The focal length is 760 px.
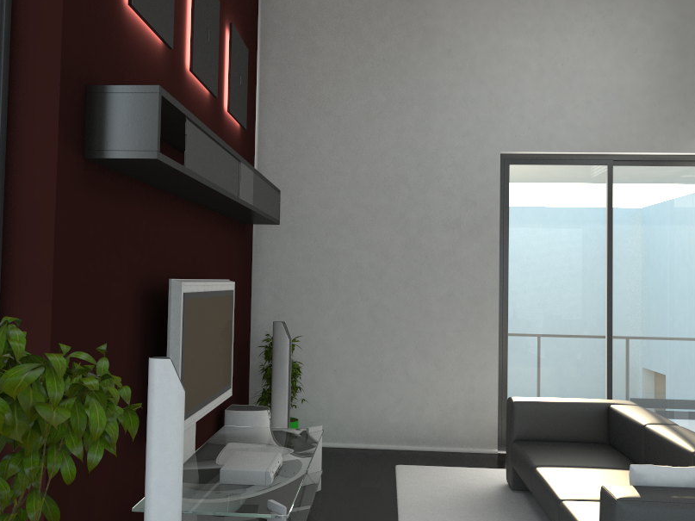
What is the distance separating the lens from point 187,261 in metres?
4.72

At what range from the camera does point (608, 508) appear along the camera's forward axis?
317 cm

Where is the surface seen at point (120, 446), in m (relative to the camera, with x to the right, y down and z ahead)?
(-1.07, 0.87, 3.57)

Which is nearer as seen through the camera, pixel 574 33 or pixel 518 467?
pixel 518 467

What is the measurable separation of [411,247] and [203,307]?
3.00 meters

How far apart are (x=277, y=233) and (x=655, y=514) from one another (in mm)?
4545

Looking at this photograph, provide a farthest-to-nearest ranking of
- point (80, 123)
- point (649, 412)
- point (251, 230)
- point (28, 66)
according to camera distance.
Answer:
point (251, 230) → point (649, 412) → point (80, 123) → point (28, 66)

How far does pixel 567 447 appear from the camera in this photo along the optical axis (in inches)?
210

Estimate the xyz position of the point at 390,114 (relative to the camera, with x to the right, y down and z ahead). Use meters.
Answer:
(0.40, -1.34, 7.02)

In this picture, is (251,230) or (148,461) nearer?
(148,461)

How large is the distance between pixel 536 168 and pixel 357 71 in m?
1.87

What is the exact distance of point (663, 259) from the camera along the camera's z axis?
699cm

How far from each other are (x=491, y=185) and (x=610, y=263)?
128cm

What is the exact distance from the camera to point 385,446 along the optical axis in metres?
6.92

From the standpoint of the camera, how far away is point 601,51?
694 cm

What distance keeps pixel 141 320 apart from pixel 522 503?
118 inches

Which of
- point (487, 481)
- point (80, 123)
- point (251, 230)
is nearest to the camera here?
point (80, 123)

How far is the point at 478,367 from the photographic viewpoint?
6.92 m

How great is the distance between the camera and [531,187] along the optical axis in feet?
23.1

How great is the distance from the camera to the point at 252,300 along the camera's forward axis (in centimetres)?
703

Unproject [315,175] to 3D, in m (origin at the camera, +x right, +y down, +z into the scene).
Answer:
(-0.30, -0.79, 7.04)

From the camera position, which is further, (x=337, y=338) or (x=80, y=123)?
(x=337, y=338)

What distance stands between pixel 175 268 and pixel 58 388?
352cm
